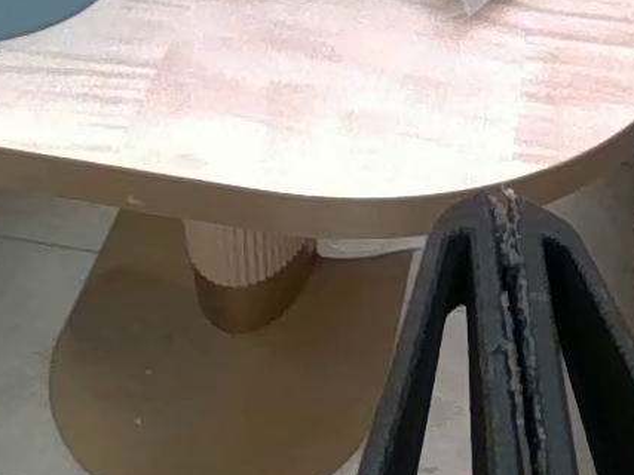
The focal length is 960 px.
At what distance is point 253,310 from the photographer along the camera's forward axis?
1.109 meters

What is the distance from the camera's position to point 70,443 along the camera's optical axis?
1.043 m

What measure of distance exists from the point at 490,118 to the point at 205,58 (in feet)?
0.367

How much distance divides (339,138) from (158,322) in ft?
2.726

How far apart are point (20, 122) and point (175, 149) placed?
5.5cm

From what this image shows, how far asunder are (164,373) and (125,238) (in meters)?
0.211

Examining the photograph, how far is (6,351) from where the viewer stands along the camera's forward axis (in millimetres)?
1125

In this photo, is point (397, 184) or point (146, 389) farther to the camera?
point (146, 389)

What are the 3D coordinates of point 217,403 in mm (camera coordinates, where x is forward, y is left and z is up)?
(1072, 109, -185)

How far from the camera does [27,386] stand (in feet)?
3.582

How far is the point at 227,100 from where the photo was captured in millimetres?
362

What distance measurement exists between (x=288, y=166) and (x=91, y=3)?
0.378ft

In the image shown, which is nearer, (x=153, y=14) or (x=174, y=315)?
(x=153, y=14)

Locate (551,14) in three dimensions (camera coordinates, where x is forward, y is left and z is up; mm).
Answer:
(395, -99, 93)

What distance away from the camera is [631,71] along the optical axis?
37.3cm

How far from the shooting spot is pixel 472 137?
35.2cm

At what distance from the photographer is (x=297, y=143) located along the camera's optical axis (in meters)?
0.349

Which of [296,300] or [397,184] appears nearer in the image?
[397,184]

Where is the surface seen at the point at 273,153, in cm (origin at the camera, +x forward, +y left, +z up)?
(34.6, 1.5, 3.0)

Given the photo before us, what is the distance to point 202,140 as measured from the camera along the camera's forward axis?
349 mm

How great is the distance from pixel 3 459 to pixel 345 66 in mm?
801
